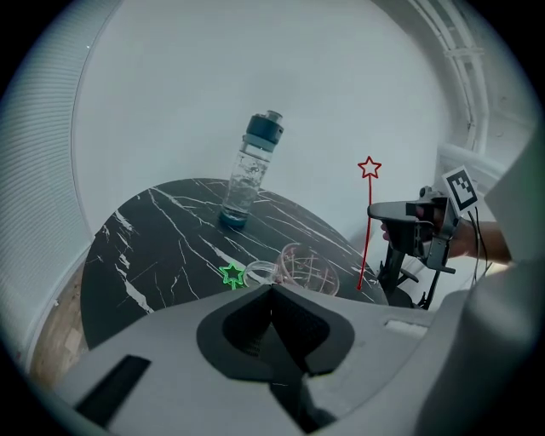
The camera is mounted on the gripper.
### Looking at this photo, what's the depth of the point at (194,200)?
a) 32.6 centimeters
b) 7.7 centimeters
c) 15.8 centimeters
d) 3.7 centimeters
a

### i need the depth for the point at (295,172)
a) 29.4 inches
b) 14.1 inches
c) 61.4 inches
a

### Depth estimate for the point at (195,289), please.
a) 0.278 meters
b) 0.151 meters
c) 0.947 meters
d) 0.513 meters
b

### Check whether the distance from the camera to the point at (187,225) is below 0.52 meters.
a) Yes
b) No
a

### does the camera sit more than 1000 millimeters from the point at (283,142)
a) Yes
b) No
b

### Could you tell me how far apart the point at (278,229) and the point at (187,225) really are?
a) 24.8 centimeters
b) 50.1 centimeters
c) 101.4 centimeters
a

